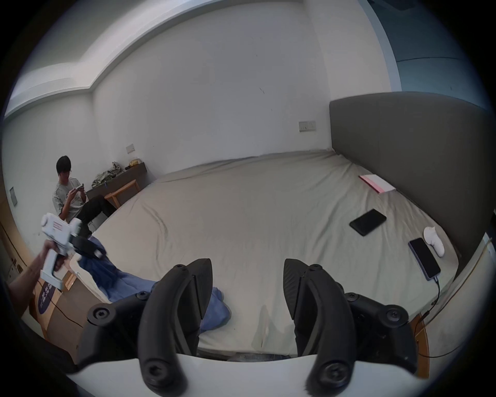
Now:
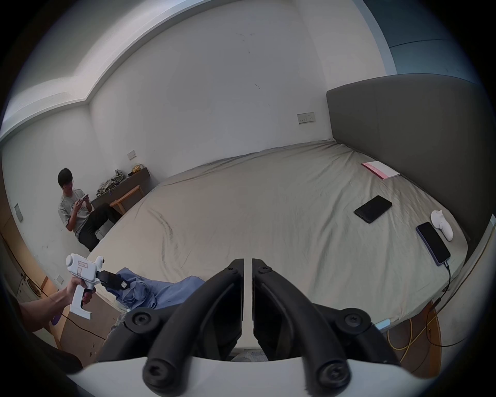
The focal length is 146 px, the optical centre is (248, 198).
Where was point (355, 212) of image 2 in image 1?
[350, 224]
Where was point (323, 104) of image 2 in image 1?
[325, 114]
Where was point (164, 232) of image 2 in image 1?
[159, 230]
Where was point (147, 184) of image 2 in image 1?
[143, 179]
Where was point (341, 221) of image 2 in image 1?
[337, 232]
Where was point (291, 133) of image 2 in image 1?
[291, 140]
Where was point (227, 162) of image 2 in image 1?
[225, 164]
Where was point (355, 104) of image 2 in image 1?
[357, 117]
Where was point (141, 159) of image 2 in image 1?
[139, 154]
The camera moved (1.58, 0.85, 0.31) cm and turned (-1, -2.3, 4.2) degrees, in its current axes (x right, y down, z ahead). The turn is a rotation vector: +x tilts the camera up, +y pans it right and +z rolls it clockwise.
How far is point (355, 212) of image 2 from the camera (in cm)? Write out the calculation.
Same point in image 1: (350, 224)
Lens distortion: too large to triangulate
Estimated depth ~ 41.4 cm
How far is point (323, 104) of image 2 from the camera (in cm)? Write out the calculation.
Same point in image 1: (325, 114)
Lens distortion: too large to triangulate
Estimated depth ~ 111.4 cm
